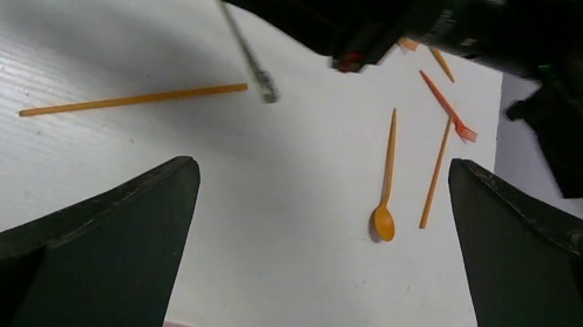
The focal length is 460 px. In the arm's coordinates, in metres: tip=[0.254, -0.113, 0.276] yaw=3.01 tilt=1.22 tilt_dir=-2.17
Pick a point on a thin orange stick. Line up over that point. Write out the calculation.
Thin orange stick: at (218, 89)
Spot straight below the gripper: (41, 167)
Offset right in the picture ~ 0.138 m
Offset up in the picture ~ 0.071 m
Picture right, in the arm's axes = (cos(yaw), sin(yaw)) = (cos(3.01), sin(3.01)) = (-0.991, 0.131)
Picture up, in the arm's axes = (-sin(yaw), cos(yaw)) = (-0.131, -0.991)
Move = offset right * picture right + offset up * picture up = 0.138 * (-0.991, 0.131) + 0.071 * (-0.131, -0.991) = (-0.146, -0.052) m
New position = tip + move = (0.254, -0.113) + (-0.146, -0.052) = (0.108, -0.165) m
Length of the move = sqrt((-0.146)**2 + (-0.052)**2) = 0.155 m
Lined up already (within 0.02 m)? 0.155 >= 0.02, so no
